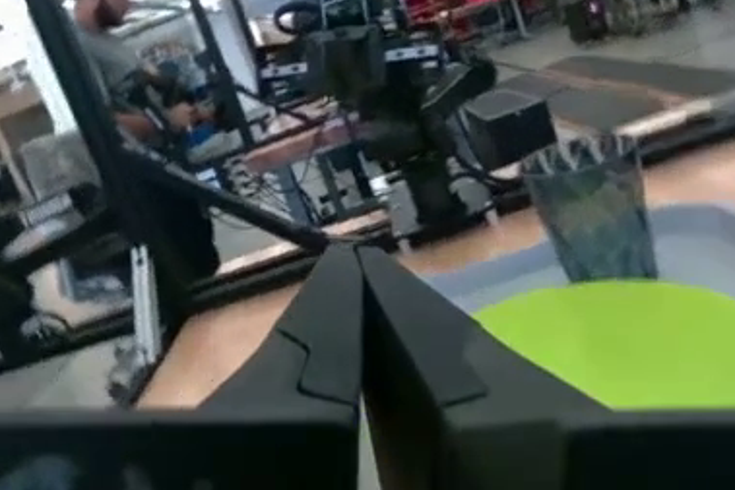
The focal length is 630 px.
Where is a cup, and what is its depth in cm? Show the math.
Location: (592, 212)
Endpoints: (576, 137), (599, 277)
Size in pixels = √((599 − 576)² + (277 − 137)²) = 142 px
Real size ≈ 11.6 cm
Depth = focal length × real size ÷ size in pixels = 630 × 11.6 ÷ 142 = 51.5 cm
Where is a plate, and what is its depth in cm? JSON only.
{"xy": [650, 345], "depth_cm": 40.2}
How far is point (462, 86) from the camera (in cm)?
89.2
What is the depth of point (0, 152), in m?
4.82
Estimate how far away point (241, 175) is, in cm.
224.6
